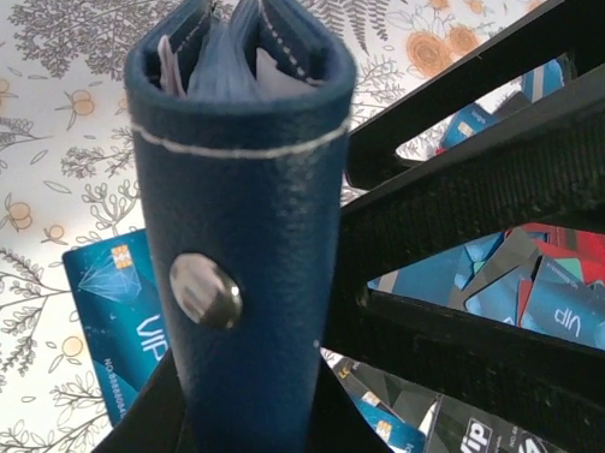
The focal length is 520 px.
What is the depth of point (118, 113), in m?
0.289
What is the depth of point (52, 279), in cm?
24.8
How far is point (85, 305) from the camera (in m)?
0.249
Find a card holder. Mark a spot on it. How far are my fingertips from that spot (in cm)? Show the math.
Where the fingertips would meet: at (245, 351), depth ≈ 9.5 cm
Card holder: at (242, 161), depth ≈ 4.3 cm
Forward = object depth − fingertip depth = 4.3 − 9.5 = -5.2 cm
Right of the fingertips ≈ -0.1 cm
Down from the fingertips ≈ -3.5 cm
Total distance = √(forward² + right² + down²) = √((-5.2)² + (-0.1)² + (-3.5)²) = 6.3 cm
